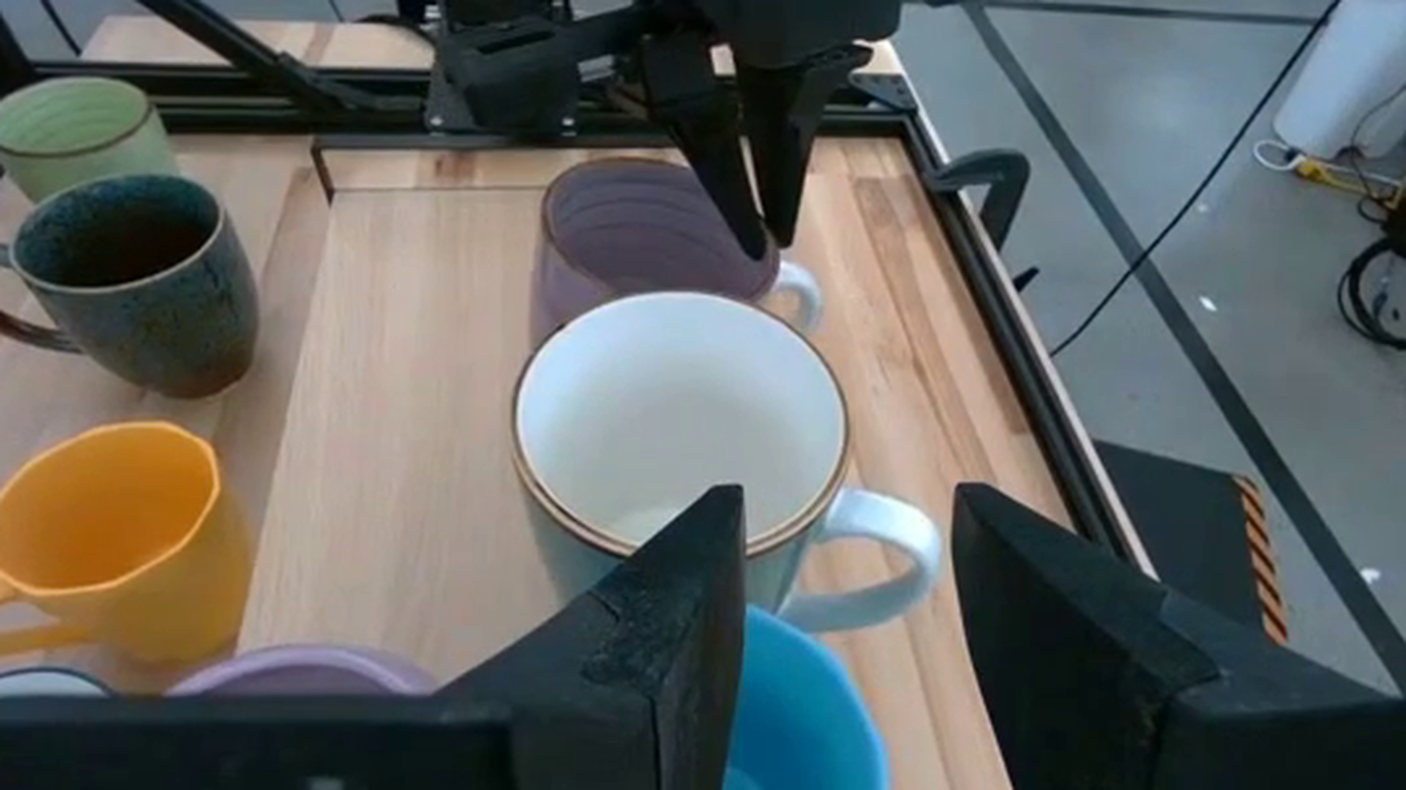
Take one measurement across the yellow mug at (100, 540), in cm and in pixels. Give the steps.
Physical span ≈ 9.6 cm
Opposite edges: (100, 428), (100, 640)
Span in pixels = 640 - 428 = 212 px
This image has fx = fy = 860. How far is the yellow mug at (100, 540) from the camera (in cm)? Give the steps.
Depth = focal length · physical span / span in pixels = 860 · 9.6 / 212 = 38.9 cm
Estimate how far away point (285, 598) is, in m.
0.31
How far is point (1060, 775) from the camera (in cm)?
7.5
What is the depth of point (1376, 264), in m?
2.12
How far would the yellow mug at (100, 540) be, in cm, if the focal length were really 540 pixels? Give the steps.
Depth = focal length · physical span / span in pixels = 540 · 9.6 / 212 = 24.5 cm
